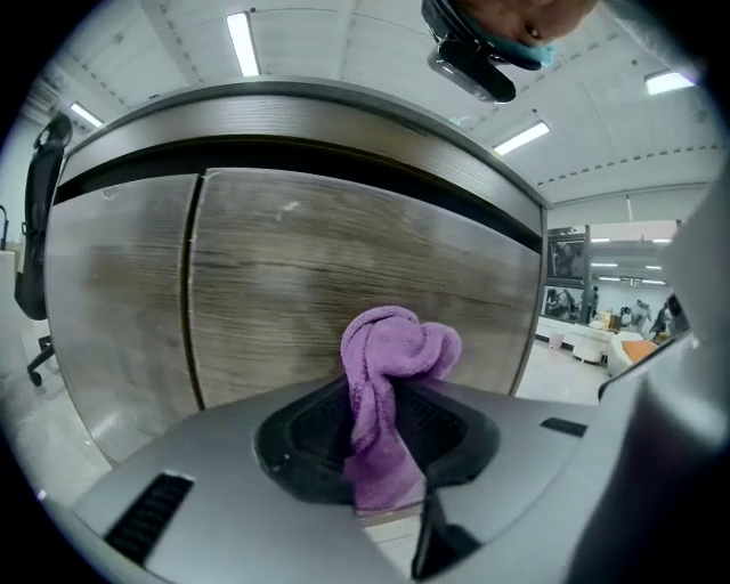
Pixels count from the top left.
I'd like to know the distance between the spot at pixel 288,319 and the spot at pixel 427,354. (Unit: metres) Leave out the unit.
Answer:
0.091
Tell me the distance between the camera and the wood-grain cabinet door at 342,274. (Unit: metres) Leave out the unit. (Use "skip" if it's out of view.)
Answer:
0.116
